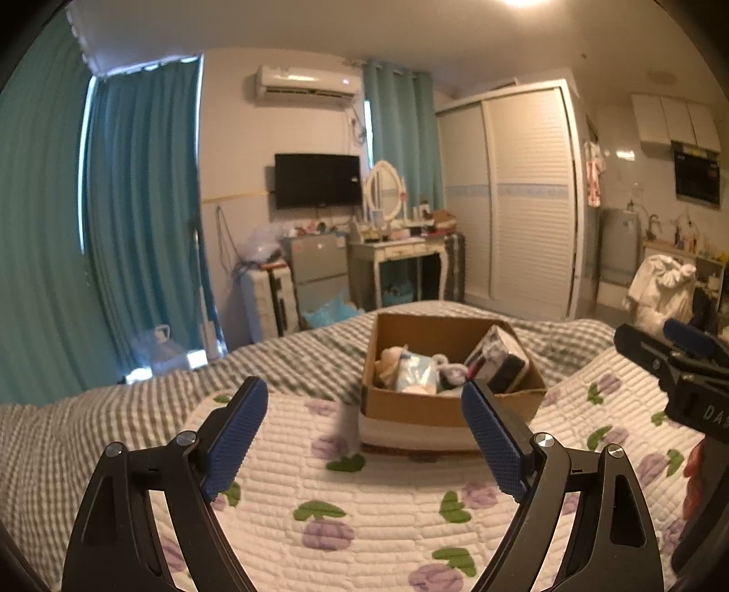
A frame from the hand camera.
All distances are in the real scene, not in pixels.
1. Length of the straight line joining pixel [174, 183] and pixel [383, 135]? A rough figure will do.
1.8 m or so.
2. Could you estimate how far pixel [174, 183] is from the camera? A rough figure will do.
Roughly 1.5 m.
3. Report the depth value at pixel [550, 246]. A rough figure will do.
Pixel [550, 246] sits about 1.8 m away.
